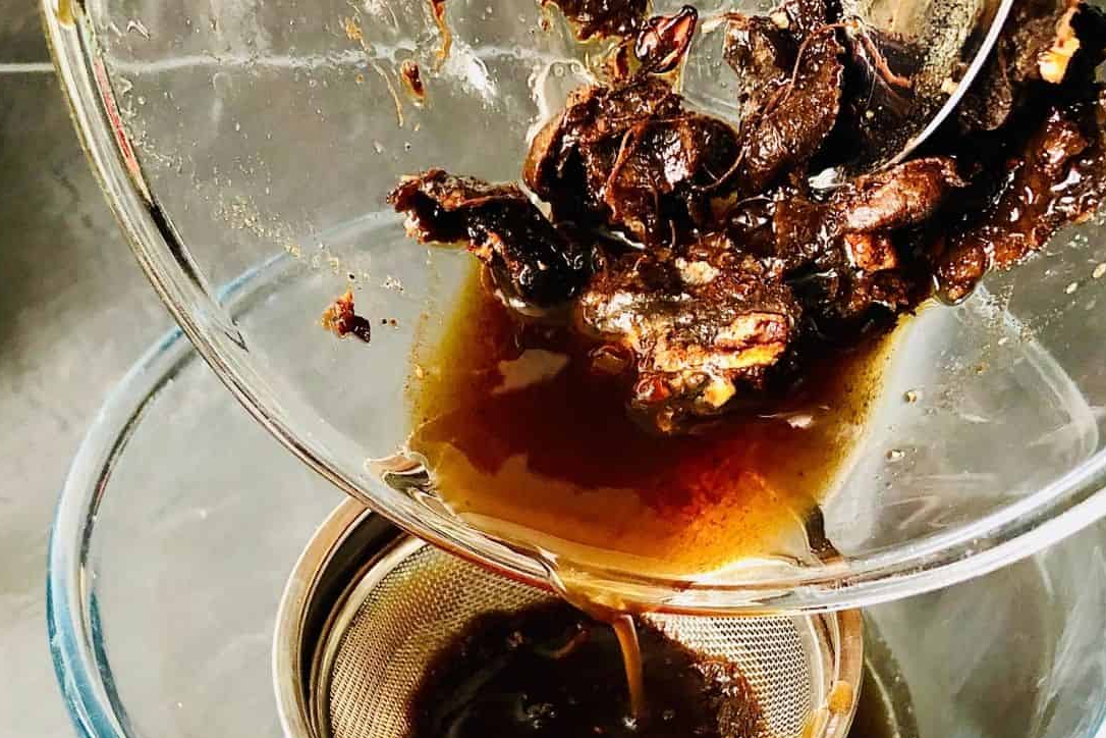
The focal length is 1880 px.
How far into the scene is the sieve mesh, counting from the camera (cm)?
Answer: Depth: 50.1 cm.
